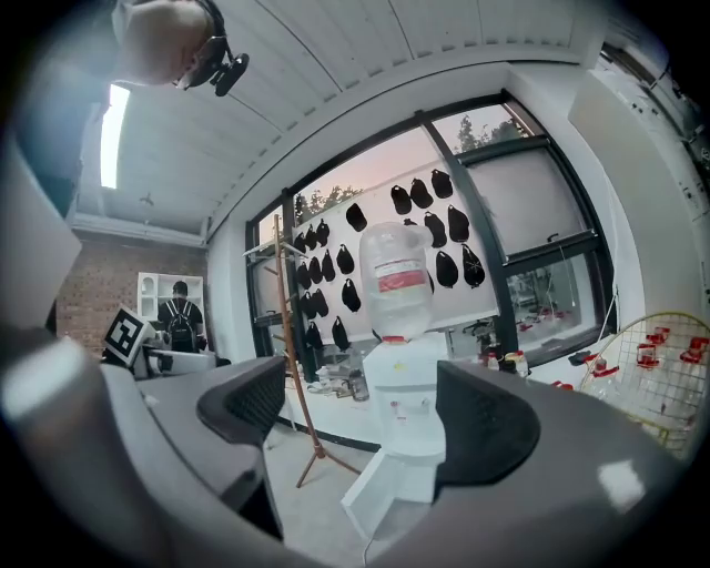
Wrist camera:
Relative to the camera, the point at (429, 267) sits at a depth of 112.8cm.
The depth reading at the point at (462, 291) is 101.9cm.
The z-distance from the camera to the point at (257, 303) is 207.8cm.
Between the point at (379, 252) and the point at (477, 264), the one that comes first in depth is the point at (379, 252).
